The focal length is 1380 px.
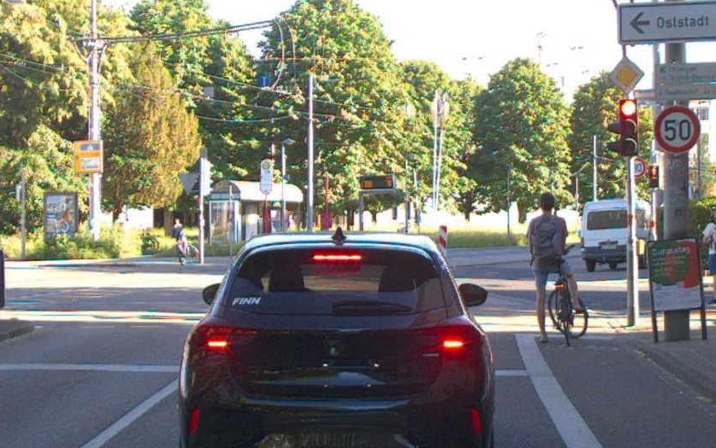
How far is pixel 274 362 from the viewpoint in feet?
23.1

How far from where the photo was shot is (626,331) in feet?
64.3

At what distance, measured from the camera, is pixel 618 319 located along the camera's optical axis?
21.9 metres

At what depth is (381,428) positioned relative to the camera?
6905 mm

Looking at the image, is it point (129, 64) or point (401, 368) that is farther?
point (129, 64)

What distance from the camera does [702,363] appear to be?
45.4 ft

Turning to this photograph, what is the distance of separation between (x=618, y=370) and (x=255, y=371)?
8.08 metres

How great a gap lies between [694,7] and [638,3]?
70cm

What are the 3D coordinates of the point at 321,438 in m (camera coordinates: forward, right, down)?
(6.87, -0.18, 1.02)

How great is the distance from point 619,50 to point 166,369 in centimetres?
959

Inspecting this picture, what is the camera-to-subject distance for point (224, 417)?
7.06 m

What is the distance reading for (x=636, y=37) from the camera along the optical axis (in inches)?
689

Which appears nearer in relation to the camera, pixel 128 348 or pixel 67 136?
pixel 128 348

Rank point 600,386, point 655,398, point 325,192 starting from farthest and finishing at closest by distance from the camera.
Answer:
point 325,192 > point 600,386 > point 655,398

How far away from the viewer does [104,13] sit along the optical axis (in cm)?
6115

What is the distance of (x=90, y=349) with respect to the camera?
1623 cm

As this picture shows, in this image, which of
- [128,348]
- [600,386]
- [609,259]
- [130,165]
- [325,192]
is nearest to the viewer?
[600,386]

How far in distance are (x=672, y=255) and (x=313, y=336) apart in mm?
32466

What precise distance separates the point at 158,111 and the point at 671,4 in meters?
47.4

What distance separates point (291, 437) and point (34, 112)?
55.0 metres

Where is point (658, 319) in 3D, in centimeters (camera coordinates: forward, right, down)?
(2163, 474, 144)

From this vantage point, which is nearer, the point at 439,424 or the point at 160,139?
the point at 439,424

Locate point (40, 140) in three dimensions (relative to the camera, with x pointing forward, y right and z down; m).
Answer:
(59.75, -13.68, -3.43)
